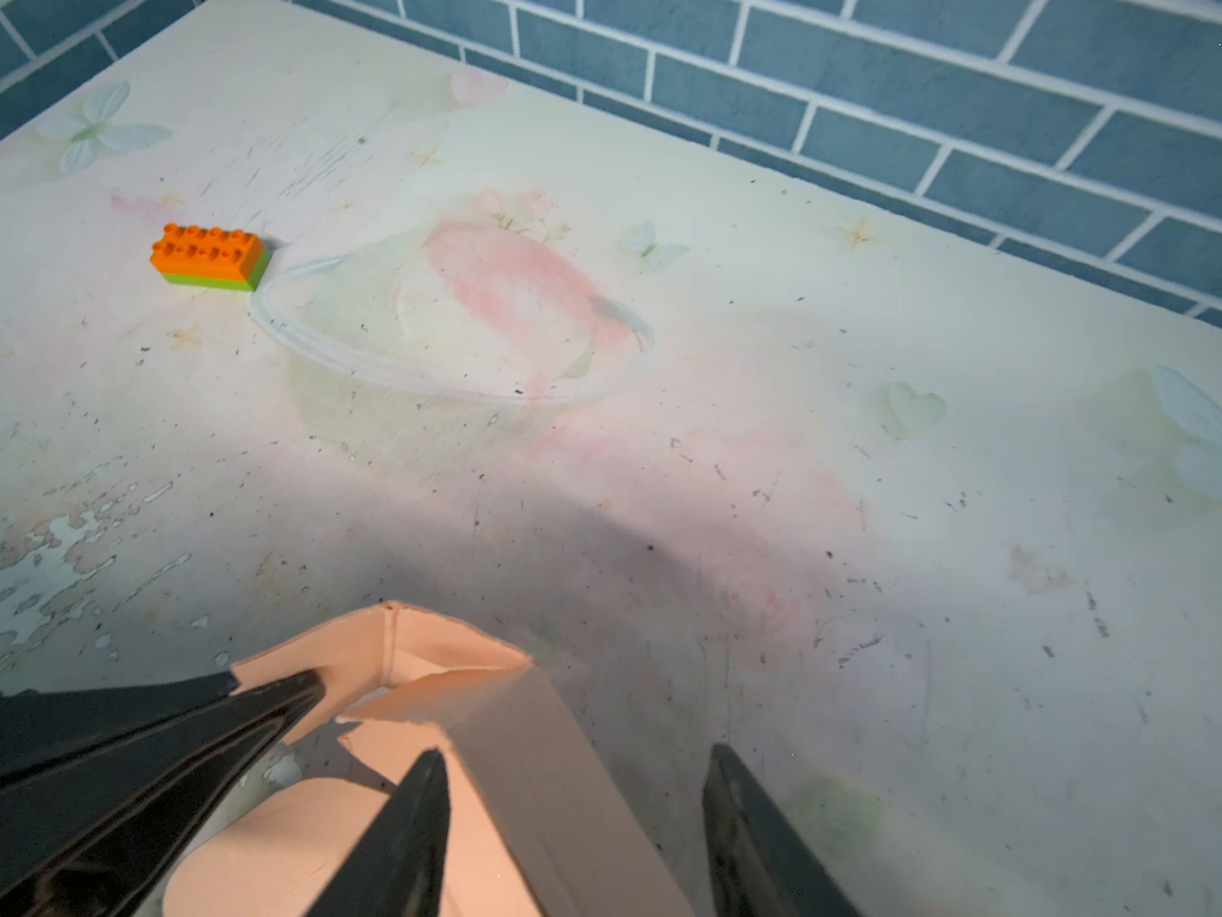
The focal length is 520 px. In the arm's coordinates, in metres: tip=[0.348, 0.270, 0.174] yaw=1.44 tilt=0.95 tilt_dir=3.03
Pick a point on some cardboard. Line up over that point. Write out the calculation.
Cardboard: at (552, 851)
Going straight down, the gripper lands at: (566, 774)
Offset right in the picture ≈ -0.003 m
Offset up in the picture ≈ -0.014 m
Picture right, in the arm's axes = (cos(yaw), sin(yaw)) = (cos(1.44), sin(1.44)) = (0.130, 0.991)
Picture up, in the arm's axes = (-sin(yaw), cos(yaw)) = (-0.991, 0.130)
Move = offset right × picture right + offset up × picture up = -0.003 × (0.130, 0.991) + (-0.014) × (-0.991, 0.130) = (0.013, -0.005) m
Target = tip + move = (0.348, 0.270) + (0.013, -0.005) = (0.361, 0.265) m
Length of the move = √(0.013² + (-0.005)²) = 0.014 m
Already lined up (within 0.02 m)? 0.014 < 0.02, so yes
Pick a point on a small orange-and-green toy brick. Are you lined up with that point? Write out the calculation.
Small orange-and-green toy brick: at (221, 259)
Going straight down, the gripper lands at: (566, 774)
Offset right in the picture ≈ -0.229 m
Offset up in the picture ≈ 0.286 m
Picture right, in the arm's axes = (cos(yaw), sin(yaw)) = (cos(1.44), sin(1.44)) = (0.130, 0.991)
Picture up, in the arm's axes = (-sin(yaw), cos(yaw)) = (-0.991, 0.130)
Move = offset right × picture right + offset up × picture up = -0.229 × (0.130, 0.991) + 0.286 × (-0.991, 0.130) = (-0.313, -0.190) m
Target = tip + move = (0.348, 0.270) + (-0.313, -0.190) = (0.035, 0.080) m
Length of the move = √((-0.313)² + (-0.190)²) = 0.366 m
Lined up (within 0.02 m)? 0.366 ≥ 0.02, so no
